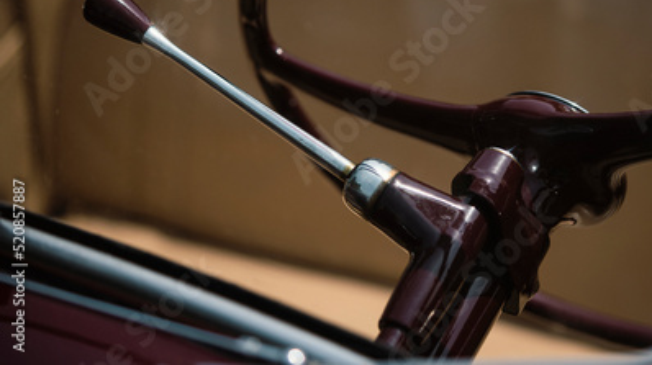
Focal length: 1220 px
The chrome rod has a width of 0.01 m.
The black lever knob sits 0.82 m from the camera.
At full length, the chrome rod measures close to 0.16 m.
The chrome rod at (254, 108) lies at a distance from the black lever knob at (115, 13) of about 0.12 m.
The range from the camera to the chrome rod is 0.79 m.
